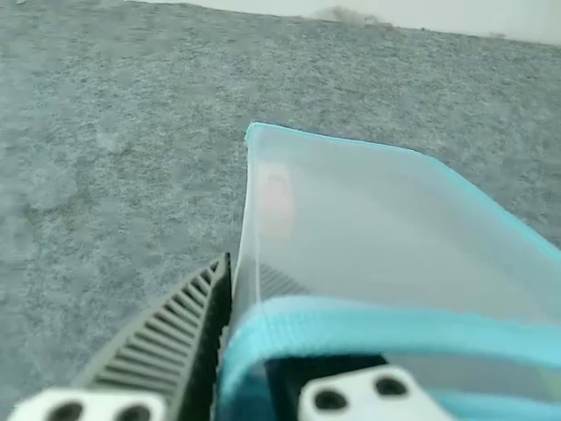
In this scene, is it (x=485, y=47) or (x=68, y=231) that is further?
(x=485, y=47)

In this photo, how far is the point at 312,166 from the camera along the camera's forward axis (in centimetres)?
23.7

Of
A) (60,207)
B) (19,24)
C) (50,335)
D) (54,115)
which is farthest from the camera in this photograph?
(19,24)

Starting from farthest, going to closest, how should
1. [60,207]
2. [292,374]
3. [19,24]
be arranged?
[19,24] → [60,207] → [292,374]

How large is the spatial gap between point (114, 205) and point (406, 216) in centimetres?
16.5

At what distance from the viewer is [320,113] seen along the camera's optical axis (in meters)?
0.277

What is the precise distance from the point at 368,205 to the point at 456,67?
0.173 m

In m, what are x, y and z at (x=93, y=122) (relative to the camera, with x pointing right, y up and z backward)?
(-0.121, 0.059, -0.259)

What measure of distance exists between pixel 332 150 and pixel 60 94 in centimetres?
18.9

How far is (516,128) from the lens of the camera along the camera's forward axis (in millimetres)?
281

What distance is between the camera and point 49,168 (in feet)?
0.772

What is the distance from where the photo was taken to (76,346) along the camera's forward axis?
0.180 metres

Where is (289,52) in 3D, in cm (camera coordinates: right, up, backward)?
(0.8, 12.8, -31.5)

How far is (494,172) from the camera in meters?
0.256

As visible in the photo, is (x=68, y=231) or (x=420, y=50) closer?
(x=68, y=231)

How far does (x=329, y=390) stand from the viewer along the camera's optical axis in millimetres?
73

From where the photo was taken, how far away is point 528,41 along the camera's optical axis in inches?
13.62

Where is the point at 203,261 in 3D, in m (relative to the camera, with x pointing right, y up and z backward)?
(-0.039, -0.025, -0.207)

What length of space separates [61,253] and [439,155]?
23.1 cm

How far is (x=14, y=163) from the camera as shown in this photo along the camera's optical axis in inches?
9.30

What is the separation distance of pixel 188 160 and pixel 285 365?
0.601ft

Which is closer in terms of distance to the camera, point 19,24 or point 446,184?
point 446,184

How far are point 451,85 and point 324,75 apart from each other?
9.8 cm
